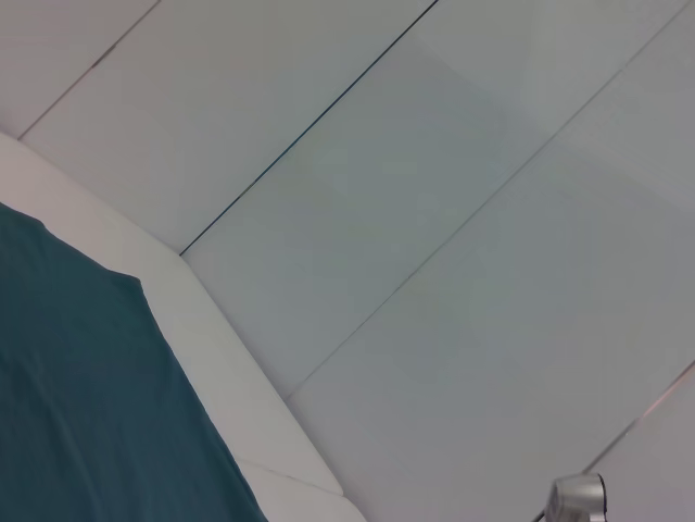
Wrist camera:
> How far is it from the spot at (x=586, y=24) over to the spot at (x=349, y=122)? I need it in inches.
approx. 17 in
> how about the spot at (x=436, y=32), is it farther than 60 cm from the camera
yes
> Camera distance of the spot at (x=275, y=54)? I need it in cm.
approx. 111 cm
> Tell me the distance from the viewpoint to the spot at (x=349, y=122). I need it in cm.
approx. 122 cm
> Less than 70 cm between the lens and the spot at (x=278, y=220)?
no
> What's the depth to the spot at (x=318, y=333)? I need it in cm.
approx. 109 cm
